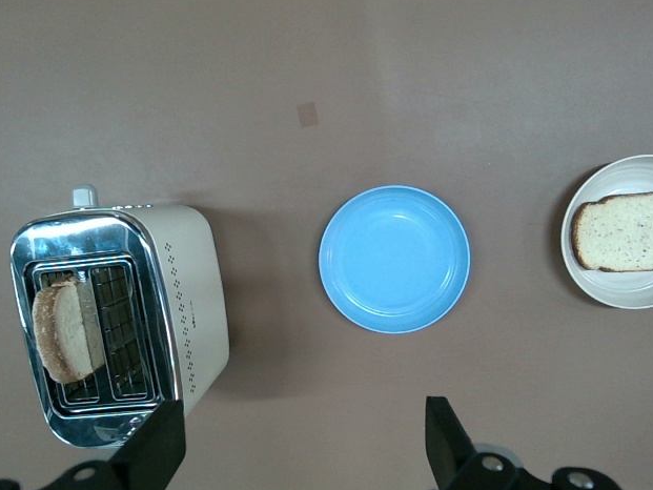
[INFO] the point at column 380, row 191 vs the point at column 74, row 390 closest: The point at column 74, row 390.
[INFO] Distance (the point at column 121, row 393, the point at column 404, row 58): 51.8cm.
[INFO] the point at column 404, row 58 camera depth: 52.9cm.
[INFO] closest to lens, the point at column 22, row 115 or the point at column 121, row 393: The point at column 121, row 393.
